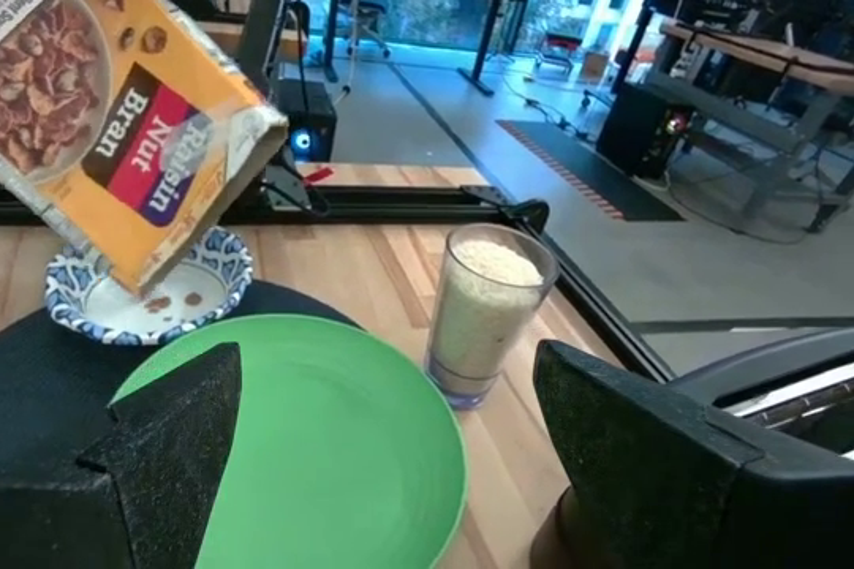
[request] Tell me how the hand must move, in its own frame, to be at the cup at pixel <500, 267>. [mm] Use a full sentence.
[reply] The hand-frame displacement from the fingertips to the cup at pixel <500, 267> is 98 mm right, 72 mm down and 275 mm forward.
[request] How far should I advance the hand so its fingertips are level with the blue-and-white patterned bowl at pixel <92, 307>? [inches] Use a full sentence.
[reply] In the gripper's forward direction, the gap from the tips to the blue-and-white patterned bowl at pixel <92, 307> measures 13.2 in.
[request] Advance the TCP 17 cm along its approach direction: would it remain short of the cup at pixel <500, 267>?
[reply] Yes
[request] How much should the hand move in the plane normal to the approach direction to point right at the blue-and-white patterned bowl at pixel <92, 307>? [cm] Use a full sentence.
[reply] The in-plane displacement from the gripper axis to the blue-and-white patterned bowl at pixel <92, 307> amounts to 25.5 cm left and 13.1 cm down.
